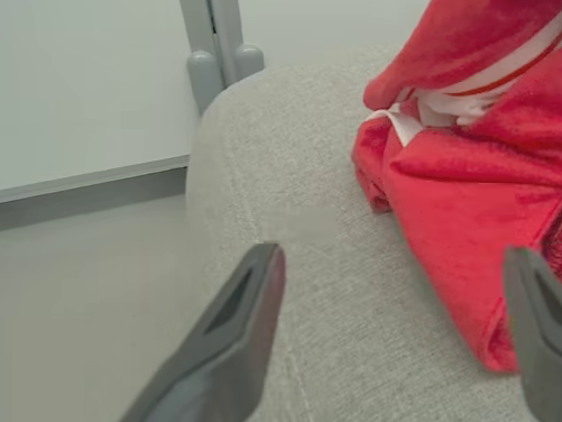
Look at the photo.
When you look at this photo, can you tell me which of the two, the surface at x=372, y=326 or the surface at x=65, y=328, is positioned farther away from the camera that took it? surface at x=65, y=328
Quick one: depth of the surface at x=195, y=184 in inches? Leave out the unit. 16.8
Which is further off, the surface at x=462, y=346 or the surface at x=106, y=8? surface at x=106, y=8
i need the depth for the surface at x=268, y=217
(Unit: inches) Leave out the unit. 12.6
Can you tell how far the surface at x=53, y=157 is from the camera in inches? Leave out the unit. 33.2
